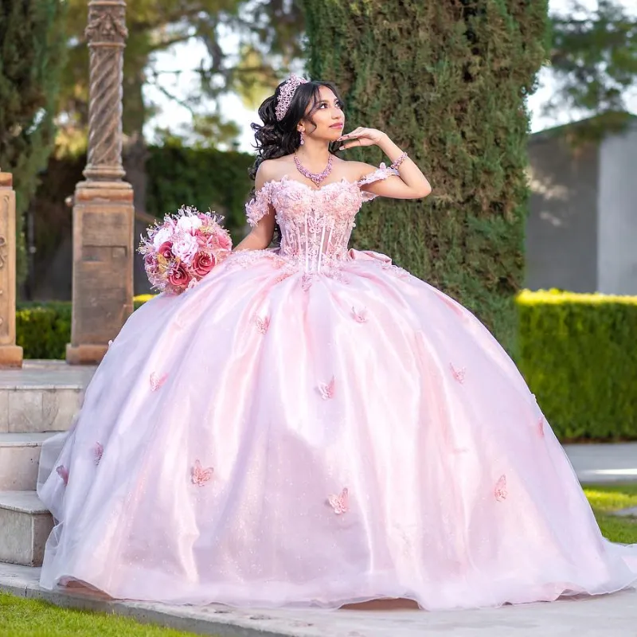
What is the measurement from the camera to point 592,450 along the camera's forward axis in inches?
745

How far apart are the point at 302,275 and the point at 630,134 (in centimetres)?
2155

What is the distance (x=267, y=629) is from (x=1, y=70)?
16027 millimetres

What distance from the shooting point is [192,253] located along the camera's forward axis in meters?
8.42

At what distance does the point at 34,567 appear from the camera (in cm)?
848

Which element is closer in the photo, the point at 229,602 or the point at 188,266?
the point at 229,602

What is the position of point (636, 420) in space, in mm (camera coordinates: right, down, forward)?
(3103, 990, 20386)

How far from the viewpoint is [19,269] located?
2290 cm

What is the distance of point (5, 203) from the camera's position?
40.2ft

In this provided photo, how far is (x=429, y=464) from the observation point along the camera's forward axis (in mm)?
7480

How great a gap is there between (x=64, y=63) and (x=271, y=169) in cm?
1413

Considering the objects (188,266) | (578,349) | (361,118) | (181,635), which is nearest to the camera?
(181,635)

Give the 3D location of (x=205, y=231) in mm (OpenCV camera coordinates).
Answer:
(-464, -359, 8606)

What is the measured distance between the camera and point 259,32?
2910 cm

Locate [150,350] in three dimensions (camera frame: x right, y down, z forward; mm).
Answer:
(-648, 124, 8046)

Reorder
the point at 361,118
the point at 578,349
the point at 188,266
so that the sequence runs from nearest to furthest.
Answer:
the point at 188,266, the point at 361,118, the point at 578,349

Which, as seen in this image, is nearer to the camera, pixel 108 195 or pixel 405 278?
pixel 405 278

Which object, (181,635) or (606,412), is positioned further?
(606,412)

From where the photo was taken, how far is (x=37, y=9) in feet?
71.7

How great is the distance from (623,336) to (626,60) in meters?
6.85

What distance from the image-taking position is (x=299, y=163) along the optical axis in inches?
349

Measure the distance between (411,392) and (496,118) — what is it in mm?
4638

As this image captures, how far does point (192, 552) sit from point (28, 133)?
15.8m
